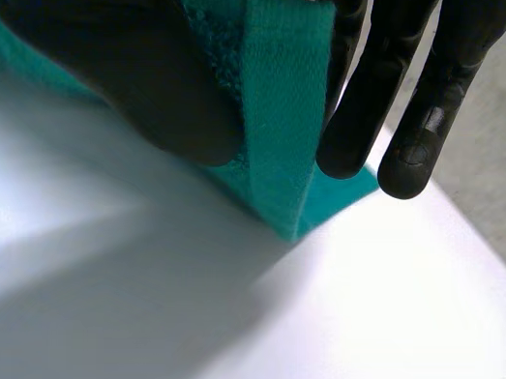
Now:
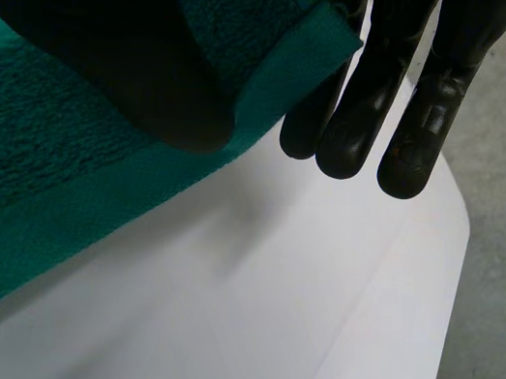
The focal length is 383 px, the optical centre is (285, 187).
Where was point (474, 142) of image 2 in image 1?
out of view
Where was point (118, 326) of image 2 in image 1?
out of view
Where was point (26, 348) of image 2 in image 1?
out of view
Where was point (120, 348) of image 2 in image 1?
out of view
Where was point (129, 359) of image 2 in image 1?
out of view
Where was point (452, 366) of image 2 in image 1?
out of view
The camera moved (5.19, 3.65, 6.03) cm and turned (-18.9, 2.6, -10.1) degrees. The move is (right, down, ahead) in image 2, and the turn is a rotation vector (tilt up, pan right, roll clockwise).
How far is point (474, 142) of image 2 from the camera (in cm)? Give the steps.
In image 1: out of view, so can't triangulate
Estimated depth ≈ 55.2 cm
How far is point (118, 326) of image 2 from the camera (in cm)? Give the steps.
In image 1: out of view, so can't triangulate
Estimated depth ≈ 14.4 cm
